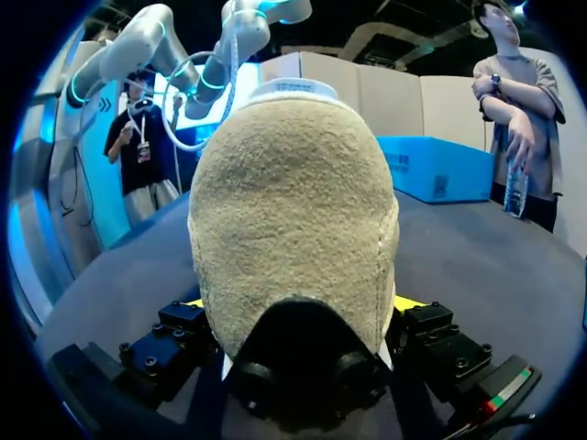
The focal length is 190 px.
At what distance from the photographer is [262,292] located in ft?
0.168

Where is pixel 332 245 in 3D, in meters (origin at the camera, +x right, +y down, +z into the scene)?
(0.007, 0.005, 0.052)

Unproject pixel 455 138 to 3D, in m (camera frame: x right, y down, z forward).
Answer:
(1.617, -0.942, 1.469)

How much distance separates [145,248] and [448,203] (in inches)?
23.06

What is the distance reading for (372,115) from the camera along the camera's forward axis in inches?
69.30

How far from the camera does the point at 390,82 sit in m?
1.599

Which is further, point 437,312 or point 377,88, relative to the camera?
point 377,88

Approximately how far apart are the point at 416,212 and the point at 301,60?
1.859m

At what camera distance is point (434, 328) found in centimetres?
6.1

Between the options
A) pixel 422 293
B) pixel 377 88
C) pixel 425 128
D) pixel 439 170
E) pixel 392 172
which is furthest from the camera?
pixel 425 128

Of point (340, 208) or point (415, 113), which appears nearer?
point (340, 208)

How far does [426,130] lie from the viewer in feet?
5.859

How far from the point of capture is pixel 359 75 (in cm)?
158.0

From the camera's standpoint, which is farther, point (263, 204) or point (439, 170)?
point (439, 170)

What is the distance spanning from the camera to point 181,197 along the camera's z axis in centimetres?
51.4

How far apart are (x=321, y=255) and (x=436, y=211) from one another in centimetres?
35.1

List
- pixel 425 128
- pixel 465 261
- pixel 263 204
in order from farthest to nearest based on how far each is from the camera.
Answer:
pixel 425 128
pixel 465 261
pixel 263 204

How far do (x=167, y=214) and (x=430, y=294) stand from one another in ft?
1.640

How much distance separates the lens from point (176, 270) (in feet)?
0.567

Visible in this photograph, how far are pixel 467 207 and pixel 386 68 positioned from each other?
221.6cm

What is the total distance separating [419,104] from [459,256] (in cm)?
244.0

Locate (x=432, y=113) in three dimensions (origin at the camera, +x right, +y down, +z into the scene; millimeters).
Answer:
(1478, -1319, 1617)

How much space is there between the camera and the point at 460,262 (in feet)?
0.522
